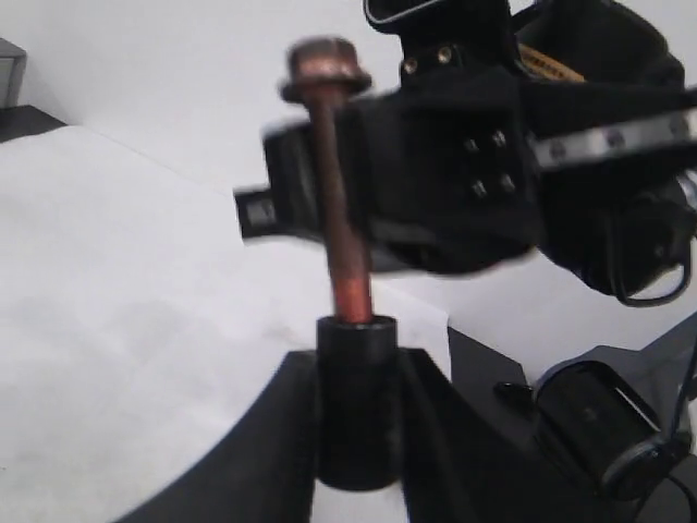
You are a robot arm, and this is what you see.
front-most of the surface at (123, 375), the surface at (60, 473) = The surface at (60, 473)
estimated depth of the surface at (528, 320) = 73 cm
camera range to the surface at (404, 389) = 10 cm
